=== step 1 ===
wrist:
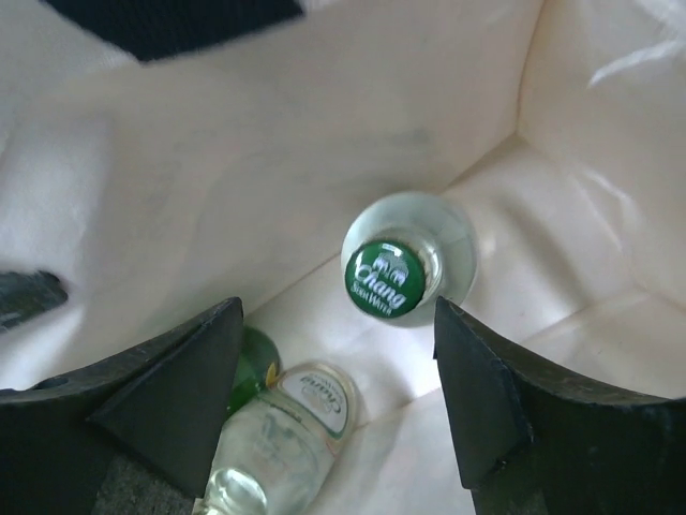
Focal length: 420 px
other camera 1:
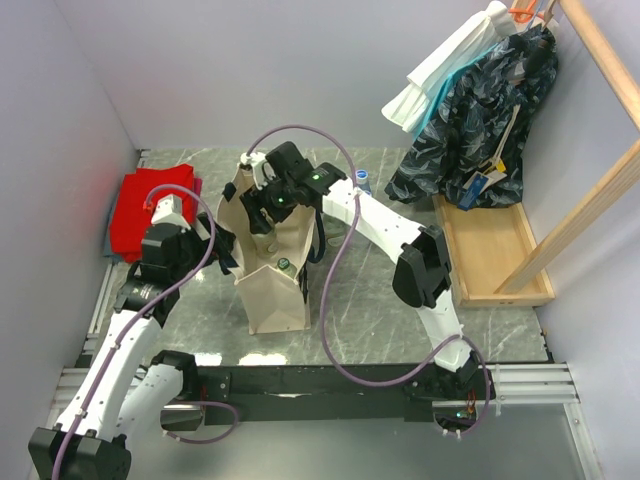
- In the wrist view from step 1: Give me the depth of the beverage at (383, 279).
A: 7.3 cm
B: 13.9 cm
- B
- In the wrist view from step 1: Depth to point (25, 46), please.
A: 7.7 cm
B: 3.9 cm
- A
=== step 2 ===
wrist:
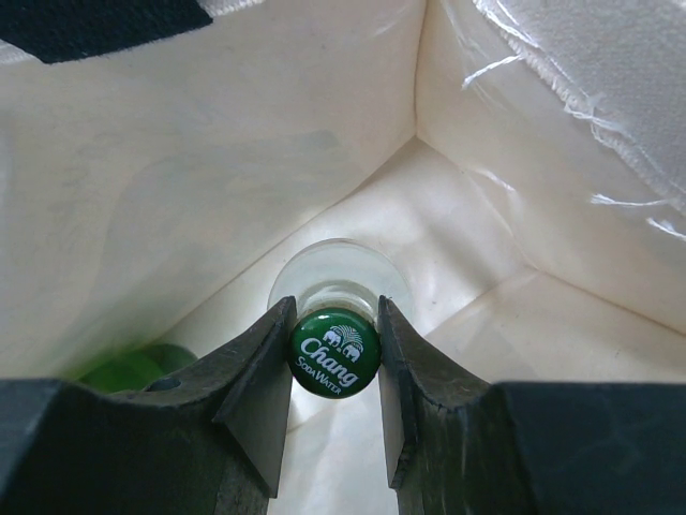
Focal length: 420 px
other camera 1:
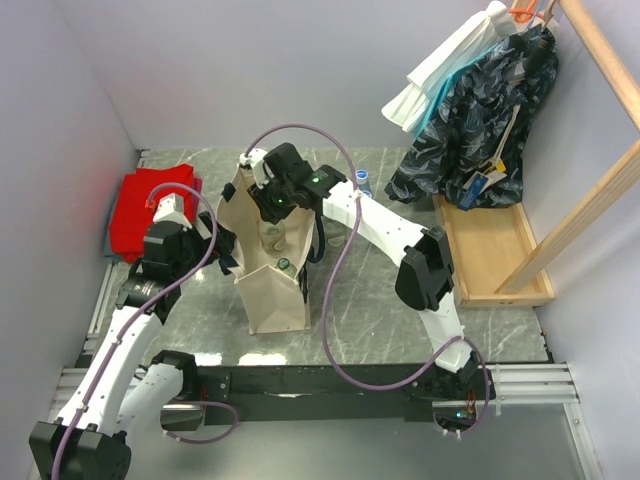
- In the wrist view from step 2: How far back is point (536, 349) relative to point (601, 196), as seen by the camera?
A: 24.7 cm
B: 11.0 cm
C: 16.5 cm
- B
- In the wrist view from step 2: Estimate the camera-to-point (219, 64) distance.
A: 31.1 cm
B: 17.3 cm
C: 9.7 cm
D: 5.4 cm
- C
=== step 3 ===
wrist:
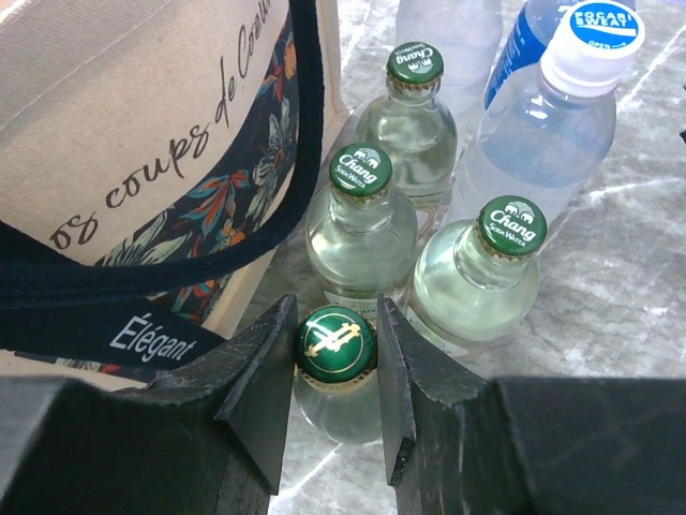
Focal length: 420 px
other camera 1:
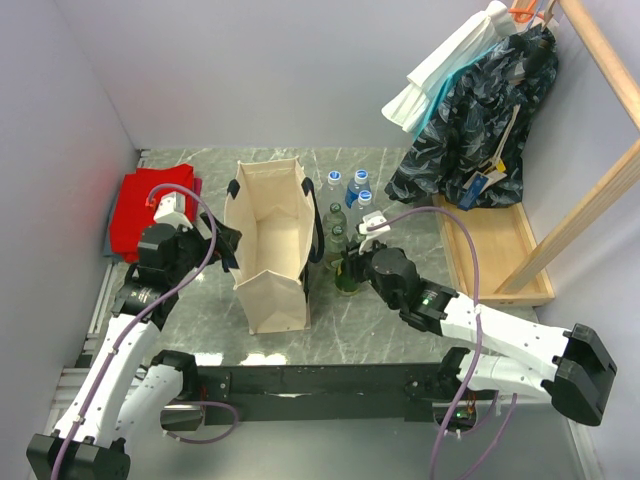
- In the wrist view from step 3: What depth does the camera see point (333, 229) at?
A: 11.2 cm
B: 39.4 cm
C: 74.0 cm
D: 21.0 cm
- D
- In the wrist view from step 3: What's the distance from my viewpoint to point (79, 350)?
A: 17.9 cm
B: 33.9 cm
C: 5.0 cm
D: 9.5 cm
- A
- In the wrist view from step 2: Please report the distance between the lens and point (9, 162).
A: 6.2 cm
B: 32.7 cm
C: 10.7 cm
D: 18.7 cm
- C
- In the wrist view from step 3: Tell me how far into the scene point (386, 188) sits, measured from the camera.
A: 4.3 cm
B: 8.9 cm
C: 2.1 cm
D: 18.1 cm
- D
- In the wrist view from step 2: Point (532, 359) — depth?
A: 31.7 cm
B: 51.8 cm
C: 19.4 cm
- C
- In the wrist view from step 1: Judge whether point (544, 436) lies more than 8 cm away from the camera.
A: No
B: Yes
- A
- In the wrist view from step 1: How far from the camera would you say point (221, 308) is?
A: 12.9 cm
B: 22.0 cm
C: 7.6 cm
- A
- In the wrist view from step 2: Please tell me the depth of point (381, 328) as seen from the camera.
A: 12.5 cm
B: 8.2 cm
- A
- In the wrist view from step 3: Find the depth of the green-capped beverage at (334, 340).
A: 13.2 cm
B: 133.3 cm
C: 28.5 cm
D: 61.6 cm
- A
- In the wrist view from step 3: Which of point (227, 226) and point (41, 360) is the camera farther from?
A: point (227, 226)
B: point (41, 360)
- A
